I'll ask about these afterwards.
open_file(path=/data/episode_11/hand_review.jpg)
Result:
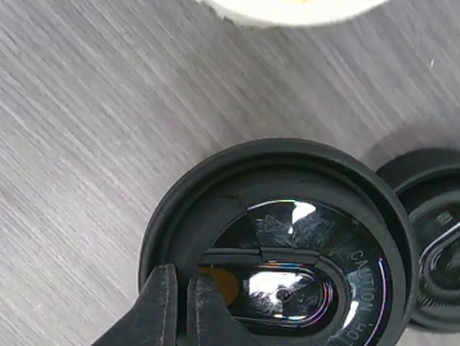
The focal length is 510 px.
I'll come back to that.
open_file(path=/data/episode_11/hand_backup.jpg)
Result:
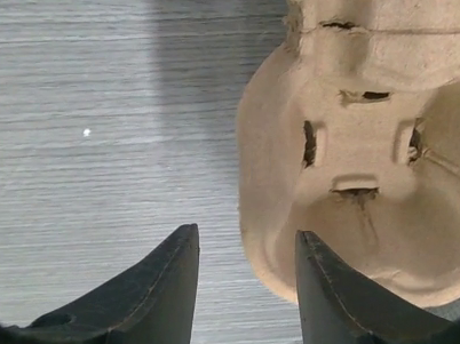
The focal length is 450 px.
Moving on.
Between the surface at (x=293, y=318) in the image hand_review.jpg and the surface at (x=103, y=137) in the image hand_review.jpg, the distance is 148 mm.
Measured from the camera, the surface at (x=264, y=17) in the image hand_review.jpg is 143 mm away.
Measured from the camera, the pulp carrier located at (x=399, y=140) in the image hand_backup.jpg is 176 mm away.
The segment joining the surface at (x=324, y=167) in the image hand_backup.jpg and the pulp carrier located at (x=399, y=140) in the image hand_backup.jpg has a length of 32 mm.
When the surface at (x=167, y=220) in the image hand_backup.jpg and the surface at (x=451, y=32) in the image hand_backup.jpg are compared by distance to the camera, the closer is the surface at (x=451, y=32) in the image hand_backup.jpg.
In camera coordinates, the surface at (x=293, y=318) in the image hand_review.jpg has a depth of 153 mm.
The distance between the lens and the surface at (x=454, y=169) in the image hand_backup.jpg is 161 mm.
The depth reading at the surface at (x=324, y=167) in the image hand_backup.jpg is 181 mm.
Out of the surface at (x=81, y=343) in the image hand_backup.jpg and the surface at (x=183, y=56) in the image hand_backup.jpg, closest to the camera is the surface at (x=81, y=343) in the image hand_backup.jpg.
